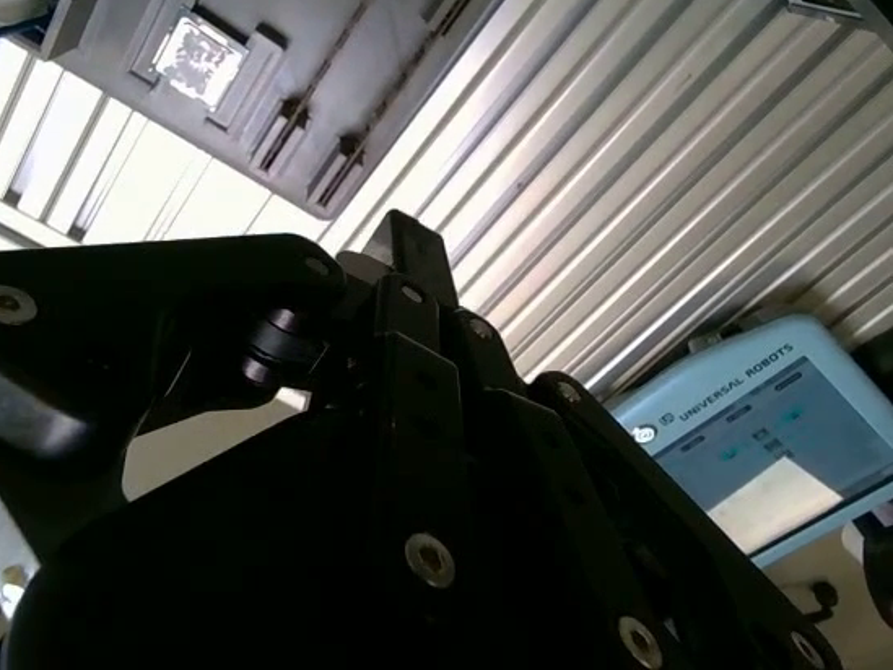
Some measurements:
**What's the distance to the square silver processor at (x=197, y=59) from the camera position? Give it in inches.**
12.4 inches

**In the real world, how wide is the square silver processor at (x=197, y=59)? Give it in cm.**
3.6 centimeters

